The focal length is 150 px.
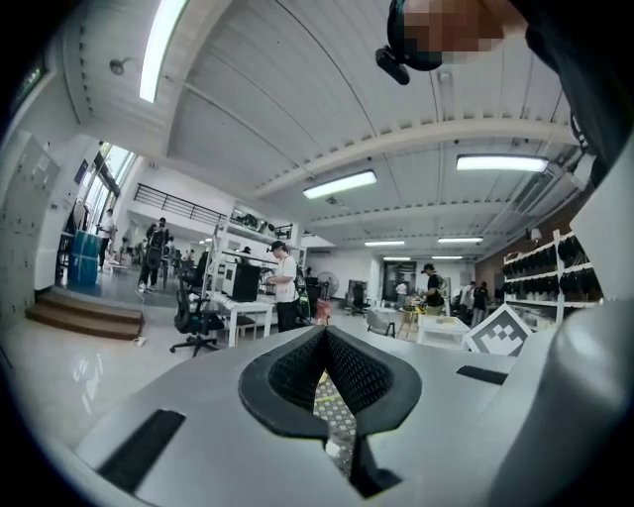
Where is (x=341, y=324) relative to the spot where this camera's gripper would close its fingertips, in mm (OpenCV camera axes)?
(564, 1926, 3777)

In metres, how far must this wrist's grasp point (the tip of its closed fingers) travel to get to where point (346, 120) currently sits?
2.013

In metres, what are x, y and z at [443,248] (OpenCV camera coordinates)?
(4.794, -0.188, 4.901)

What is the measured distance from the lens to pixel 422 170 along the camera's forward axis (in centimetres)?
186.5

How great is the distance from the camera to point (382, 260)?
5.695 metres

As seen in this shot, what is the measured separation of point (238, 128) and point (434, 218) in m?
4.261

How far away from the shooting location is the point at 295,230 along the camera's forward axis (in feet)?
13.495

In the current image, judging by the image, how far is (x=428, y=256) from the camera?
5122 millimetres

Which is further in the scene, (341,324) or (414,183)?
(341,324)

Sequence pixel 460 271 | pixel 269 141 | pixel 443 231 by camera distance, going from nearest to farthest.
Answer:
pixel 269 141
pixel 443 231
pixel 460 271

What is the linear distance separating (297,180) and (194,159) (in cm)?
200.0

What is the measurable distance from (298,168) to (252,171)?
921 mm

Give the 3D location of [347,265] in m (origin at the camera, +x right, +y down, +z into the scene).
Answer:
(1.037, 0.508, 5.746)

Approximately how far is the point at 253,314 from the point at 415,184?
3.995m

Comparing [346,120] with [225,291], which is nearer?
[346,120]

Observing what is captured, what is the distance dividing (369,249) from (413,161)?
3856 mm

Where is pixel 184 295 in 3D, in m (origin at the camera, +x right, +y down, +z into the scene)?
(-1.539, 0.486, 1.322)

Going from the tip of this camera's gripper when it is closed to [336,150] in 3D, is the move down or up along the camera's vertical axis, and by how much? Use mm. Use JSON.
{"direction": "up", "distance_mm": 1475}

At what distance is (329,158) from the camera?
6.114 ft

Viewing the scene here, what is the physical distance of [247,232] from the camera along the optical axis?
8.357 ft

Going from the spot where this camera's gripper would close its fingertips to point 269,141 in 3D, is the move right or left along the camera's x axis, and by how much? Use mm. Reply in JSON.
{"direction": "left", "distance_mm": 707}

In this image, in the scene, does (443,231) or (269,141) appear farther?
(443,231)

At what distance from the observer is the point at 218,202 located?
727.2cm

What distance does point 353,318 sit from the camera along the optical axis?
4.614 m

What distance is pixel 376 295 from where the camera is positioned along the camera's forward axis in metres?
5.442

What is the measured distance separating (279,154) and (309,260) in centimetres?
474.0

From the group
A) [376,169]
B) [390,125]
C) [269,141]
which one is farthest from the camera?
[376,169]
